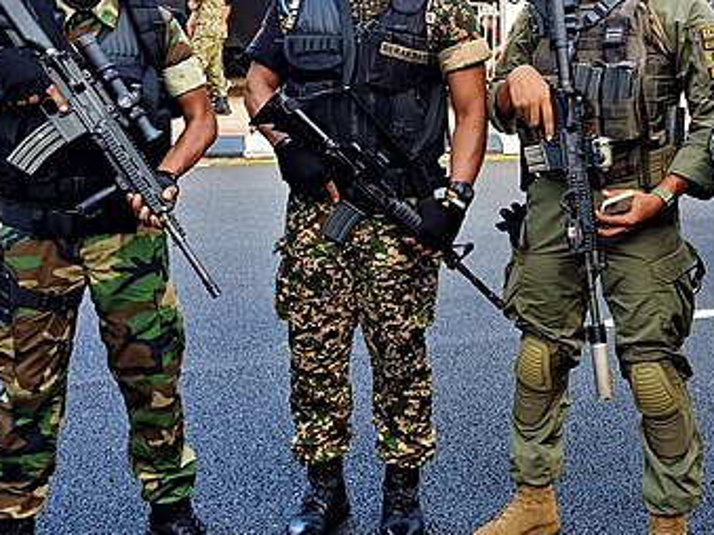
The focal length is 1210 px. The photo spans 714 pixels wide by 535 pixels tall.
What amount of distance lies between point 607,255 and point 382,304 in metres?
0.63

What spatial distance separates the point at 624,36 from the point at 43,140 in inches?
58.3

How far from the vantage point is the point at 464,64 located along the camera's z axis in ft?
10.6

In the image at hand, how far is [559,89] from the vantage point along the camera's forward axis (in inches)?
122

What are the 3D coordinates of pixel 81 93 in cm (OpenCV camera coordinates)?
(-67, -42, 302)

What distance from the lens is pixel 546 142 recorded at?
10.3 ft

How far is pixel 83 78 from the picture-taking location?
3029mm

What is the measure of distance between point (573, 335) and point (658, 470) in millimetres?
418

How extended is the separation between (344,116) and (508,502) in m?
1.32

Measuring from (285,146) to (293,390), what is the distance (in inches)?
28.1

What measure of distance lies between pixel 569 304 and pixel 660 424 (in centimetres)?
40

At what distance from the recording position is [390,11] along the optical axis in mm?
3239

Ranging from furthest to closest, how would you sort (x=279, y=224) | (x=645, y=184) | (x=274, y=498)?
(x=279, y=224) → (x=274, y=498) → (x=645, y=184)

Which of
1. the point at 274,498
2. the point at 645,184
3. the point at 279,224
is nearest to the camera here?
the point at 645,184

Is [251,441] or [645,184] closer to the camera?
[645,184]

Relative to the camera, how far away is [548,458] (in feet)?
11.0

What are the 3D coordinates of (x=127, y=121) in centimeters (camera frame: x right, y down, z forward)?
(-58, -37, 311)

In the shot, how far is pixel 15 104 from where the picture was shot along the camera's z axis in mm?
3000

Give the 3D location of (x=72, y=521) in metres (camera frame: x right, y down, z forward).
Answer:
(-0.84, 0.76, 3.70)

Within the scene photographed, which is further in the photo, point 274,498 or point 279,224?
point 279,224

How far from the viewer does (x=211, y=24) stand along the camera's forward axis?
13.6 metres

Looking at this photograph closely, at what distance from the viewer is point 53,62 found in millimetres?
3000
